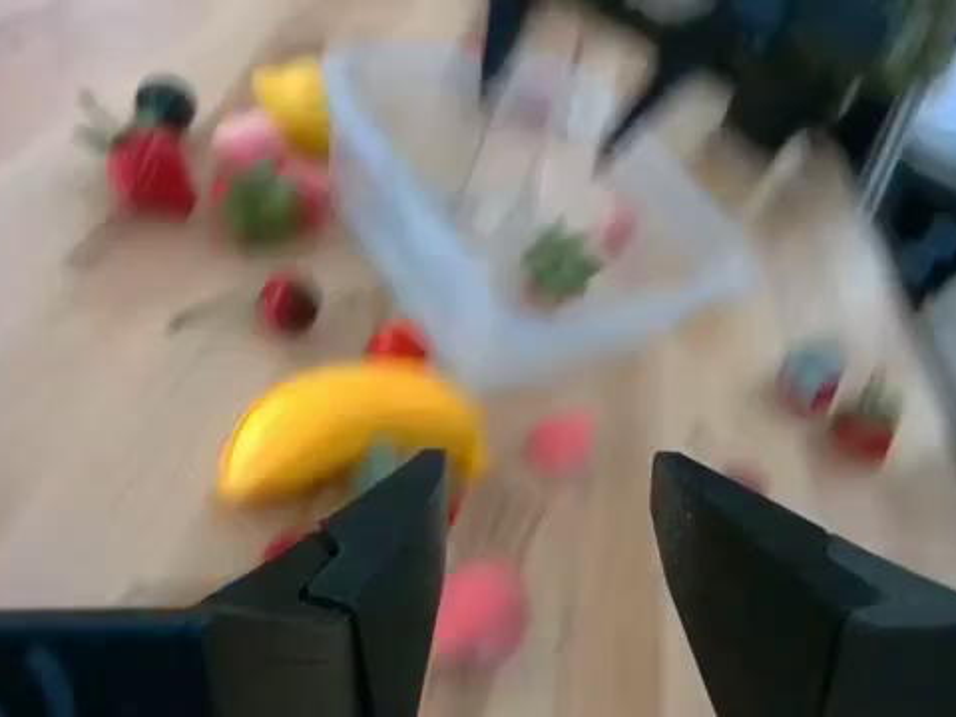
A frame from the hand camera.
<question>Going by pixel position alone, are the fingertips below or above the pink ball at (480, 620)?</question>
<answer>above</answer>
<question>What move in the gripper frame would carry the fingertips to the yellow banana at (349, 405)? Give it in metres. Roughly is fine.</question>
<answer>left 0.06 metres, down 0.03 metres, forward 0.09 metres</answer>
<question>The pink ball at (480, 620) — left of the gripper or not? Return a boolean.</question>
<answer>true</answer>
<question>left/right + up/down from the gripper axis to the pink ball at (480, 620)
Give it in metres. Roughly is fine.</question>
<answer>left 0.01 metres, down 0.09 metres</answer>
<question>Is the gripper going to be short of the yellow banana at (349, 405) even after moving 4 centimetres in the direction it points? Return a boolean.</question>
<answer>true</answer>
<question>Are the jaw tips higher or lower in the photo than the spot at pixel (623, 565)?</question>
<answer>higher</answer>
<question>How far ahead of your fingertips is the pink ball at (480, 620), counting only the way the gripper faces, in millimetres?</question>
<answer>66 millimetres</answer>
